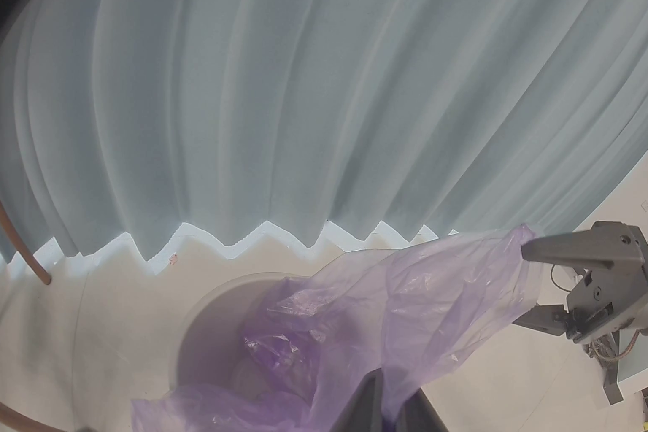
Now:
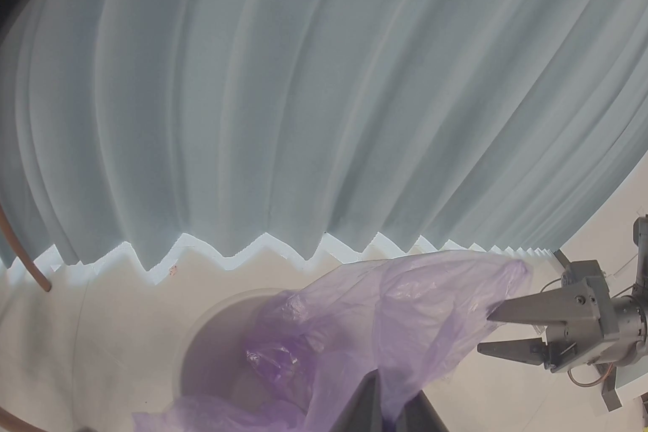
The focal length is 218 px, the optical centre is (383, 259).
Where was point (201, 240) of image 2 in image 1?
[201, 229]
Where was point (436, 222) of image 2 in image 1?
[440, 210]
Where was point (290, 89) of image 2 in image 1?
[290, 74]
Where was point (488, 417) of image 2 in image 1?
[491, 408]
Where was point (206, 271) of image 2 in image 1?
[207, 260]
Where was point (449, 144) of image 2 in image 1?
[453, 130]
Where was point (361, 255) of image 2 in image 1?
[364, 243]
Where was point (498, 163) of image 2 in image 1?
[503, 150]
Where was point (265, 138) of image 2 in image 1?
[265, 124]
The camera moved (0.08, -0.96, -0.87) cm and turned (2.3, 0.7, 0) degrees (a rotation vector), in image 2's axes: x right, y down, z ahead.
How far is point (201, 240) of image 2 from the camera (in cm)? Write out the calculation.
In image 1: (201, 229)
Lens distortion: too large to triangulate
Estimated depth ≈ 46.4 cm
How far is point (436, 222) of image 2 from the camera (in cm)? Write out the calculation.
In image 1: (440, 210)
Lens distortion: small
Without the rotation = (440, 210) rotated by (-2.3, -0.7, 0) degrees = (437, 219)
Shift in y = 219 - 222 = -3 px, too small to triangulate
Estimated depth ≈ 82.9 cm
